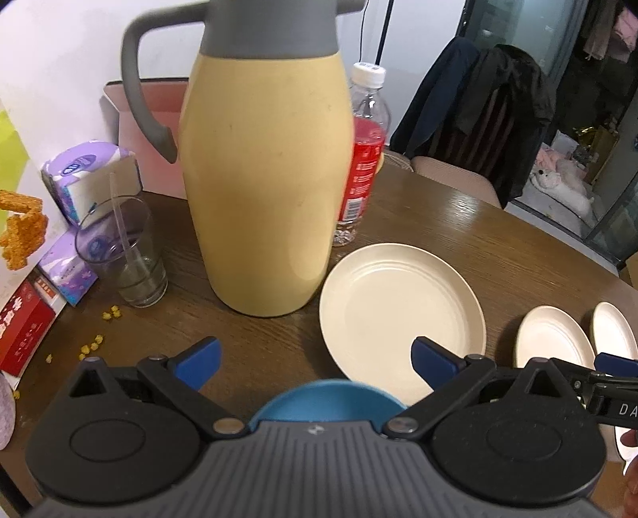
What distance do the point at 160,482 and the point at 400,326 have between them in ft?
1.014

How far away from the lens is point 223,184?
18.5cm

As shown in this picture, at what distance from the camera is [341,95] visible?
0.564ft

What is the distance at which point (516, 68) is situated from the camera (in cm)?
68.3

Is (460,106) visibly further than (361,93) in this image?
Yes

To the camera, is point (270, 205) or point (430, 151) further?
point (430, 151)

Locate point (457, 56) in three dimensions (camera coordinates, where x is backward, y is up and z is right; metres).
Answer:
(-0.732, 0.707, 0.455)

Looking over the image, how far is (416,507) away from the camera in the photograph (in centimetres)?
3.6

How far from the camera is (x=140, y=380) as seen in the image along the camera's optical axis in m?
0.080

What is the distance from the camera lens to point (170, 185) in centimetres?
39.0

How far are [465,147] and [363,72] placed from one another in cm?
98.4

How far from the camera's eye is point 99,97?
0.300 metres

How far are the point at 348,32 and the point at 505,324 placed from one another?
4.582ft

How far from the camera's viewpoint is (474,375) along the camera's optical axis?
0.082 meters

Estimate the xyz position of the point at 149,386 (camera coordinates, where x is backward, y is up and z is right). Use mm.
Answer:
(-76, -36, -53)

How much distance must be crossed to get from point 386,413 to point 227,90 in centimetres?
25.4

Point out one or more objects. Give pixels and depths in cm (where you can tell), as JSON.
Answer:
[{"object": "large cream plate", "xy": [399, 315], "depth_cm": 32.9}, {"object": "yellow thermos jug", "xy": [267, 179], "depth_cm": 18.2}, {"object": "drinking glass", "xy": [128, 255]}, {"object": "red-labelled water bottle", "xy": [365, 159]}, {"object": "blue bowl", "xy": [325, 403], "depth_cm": 23.0}]

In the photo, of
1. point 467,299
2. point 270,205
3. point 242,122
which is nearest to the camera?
point 242,122
